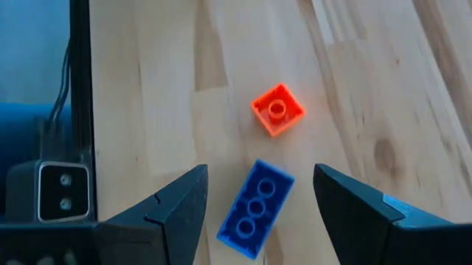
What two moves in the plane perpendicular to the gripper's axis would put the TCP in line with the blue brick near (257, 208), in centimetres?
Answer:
You'd move 0.1 cm right and 5.7 cm down.
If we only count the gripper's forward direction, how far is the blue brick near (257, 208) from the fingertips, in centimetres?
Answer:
4.8 cm ahead.
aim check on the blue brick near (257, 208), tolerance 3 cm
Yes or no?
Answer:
No.
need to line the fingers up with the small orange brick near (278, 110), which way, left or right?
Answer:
It's right for the small orange brick near (278, 110).
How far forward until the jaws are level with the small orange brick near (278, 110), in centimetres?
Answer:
I'd say 8.9 cm.
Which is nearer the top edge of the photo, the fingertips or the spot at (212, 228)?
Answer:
The fingertips are closer to the top edge than the spot at (212, 228).
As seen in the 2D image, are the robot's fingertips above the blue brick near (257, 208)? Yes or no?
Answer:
Yes.
